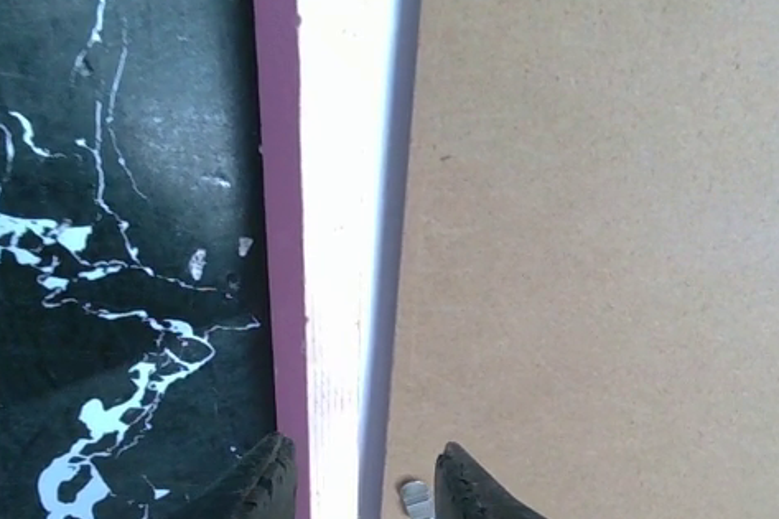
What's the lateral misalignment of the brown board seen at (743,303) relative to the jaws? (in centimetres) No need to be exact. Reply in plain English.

Around 12 cm right.

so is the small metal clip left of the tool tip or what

no

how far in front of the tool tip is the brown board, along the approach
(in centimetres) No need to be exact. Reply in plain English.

7 cm ahead.

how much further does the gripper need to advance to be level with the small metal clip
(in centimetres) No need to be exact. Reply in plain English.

Close to 3 cm.

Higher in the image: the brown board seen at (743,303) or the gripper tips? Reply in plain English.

The brown board seen at (743,303) is higher in the image.

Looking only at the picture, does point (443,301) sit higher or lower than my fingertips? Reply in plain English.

In the picture, point (443,301) appears higher than the fingertips.

